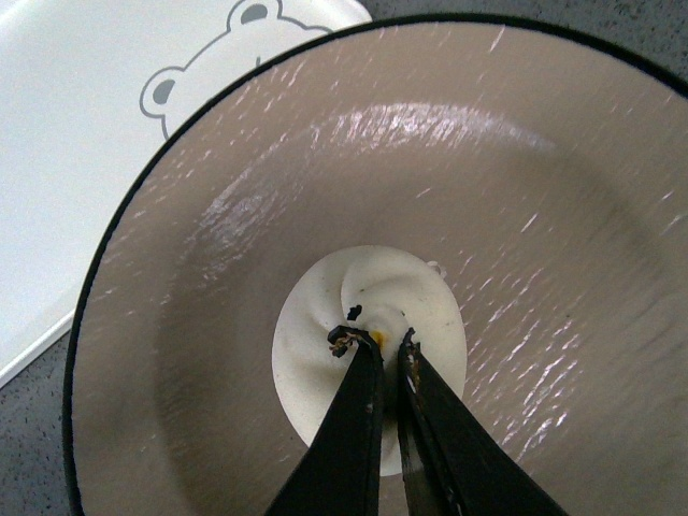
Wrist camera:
### What's the distance to the bun from the camera position? I need it in inches.
3.9 inches

### Who is nearer to the camera, the surface at <442, 311> or the surface at <42, 484>?
the surface at <442, 311>

